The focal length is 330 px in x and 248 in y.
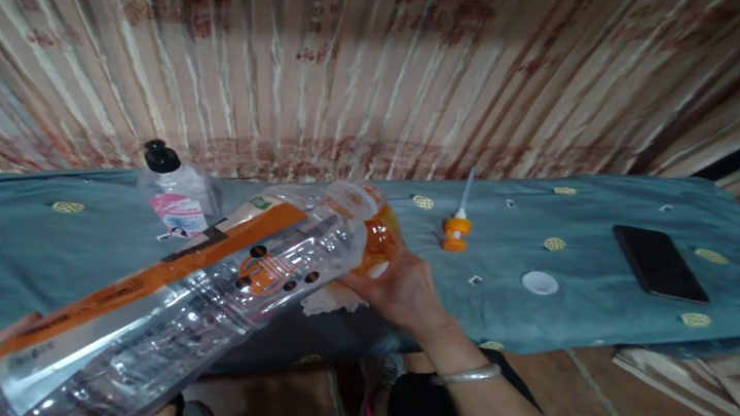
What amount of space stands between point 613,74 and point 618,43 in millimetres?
108

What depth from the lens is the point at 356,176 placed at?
3.858 feet

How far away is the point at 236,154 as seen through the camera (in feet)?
3.27

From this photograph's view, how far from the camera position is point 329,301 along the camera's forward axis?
1.315ft

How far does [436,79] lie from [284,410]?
3.630 feet

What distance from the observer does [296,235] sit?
0.16 m

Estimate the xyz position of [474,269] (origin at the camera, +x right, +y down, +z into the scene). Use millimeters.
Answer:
(142, 117, 510)

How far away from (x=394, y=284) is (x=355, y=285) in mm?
38

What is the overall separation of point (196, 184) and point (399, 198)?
33.3 cm

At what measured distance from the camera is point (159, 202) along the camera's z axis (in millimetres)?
320

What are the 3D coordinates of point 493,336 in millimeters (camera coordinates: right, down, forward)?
(146, 210, 442)

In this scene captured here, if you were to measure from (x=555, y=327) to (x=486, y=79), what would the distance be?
2.694 feet

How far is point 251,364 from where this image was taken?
0.33 meters

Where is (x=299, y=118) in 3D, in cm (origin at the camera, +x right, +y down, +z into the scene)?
(-20.5, -34.3, 94.3)

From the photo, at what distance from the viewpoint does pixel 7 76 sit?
608mm

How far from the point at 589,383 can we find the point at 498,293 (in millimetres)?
684

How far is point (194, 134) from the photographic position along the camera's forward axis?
2.871 ft

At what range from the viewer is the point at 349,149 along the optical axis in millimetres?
1101
